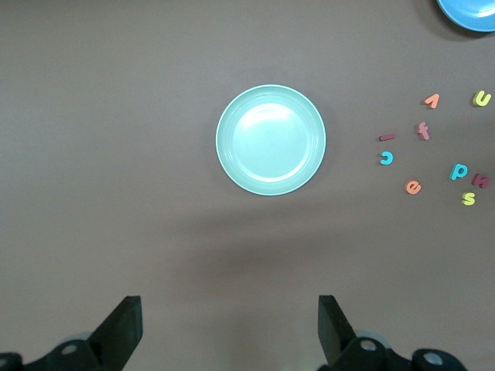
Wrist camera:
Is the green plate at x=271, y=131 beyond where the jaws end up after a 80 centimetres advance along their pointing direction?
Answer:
no
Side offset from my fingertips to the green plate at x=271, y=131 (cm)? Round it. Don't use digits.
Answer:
right: five centimetres
